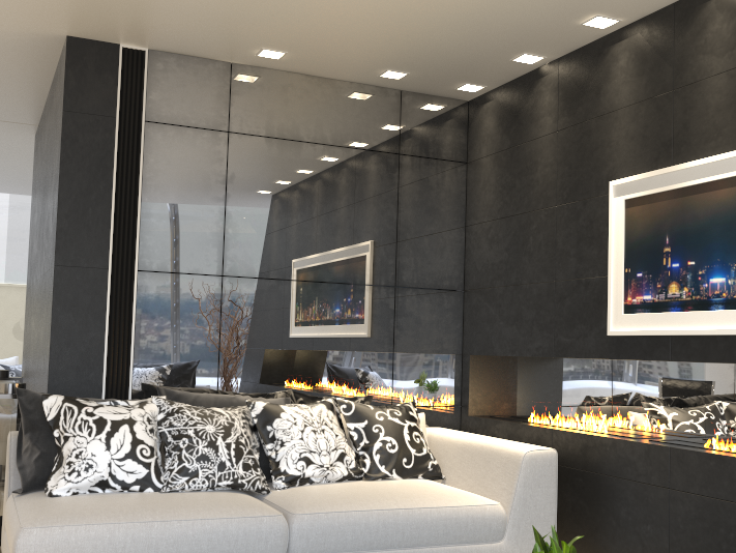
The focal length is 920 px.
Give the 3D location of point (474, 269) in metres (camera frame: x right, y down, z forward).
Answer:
(0.71, -0.04, 6.08)

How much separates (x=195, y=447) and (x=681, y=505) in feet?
7.69

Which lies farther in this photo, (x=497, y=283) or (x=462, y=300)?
(x=462, y=300)

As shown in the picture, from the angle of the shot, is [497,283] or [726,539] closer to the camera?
[726,539]

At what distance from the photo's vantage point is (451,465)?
5310 millimetres

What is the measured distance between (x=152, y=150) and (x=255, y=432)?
1.78 meters

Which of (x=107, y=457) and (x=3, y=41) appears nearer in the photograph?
(x=107, y=457)

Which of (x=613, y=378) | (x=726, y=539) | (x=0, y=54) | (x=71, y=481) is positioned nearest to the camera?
(x=726, y=539)

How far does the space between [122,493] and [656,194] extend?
2.95 m

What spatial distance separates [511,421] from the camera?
18.3 feet

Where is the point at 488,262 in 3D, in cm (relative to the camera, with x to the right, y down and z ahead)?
(78, -9, 592)

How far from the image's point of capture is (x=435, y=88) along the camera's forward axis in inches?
238

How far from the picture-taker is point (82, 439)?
4.42 meters

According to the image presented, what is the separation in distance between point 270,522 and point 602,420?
200 cm

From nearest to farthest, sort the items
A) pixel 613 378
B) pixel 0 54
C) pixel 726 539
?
pixel 726 539 → pixel 613 378 → pixel 0 54

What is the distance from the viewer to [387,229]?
5999 millimetres

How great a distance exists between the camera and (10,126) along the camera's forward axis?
760 centimetres

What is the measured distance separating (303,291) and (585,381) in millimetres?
1815

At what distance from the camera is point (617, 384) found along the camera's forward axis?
522 centimetres

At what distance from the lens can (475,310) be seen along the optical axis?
603 centimetres

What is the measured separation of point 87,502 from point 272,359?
68.0 inches

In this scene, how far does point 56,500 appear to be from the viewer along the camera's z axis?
4.19 metres

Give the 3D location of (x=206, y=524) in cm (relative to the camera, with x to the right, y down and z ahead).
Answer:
(-71, 109, 404)
